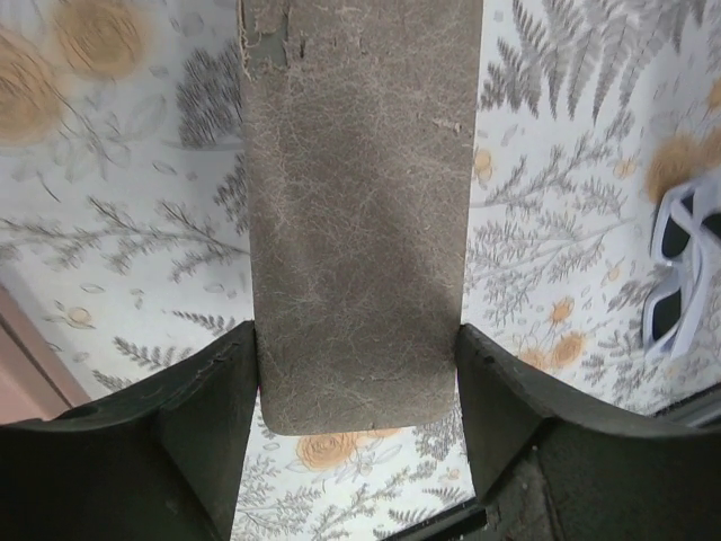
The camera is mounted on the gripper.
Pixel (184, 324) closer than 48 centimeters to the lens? yes
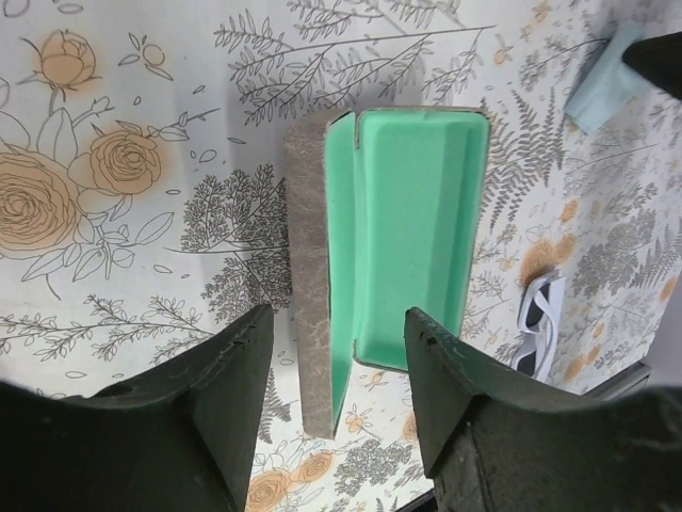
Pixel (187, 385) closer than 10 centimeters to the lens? yes
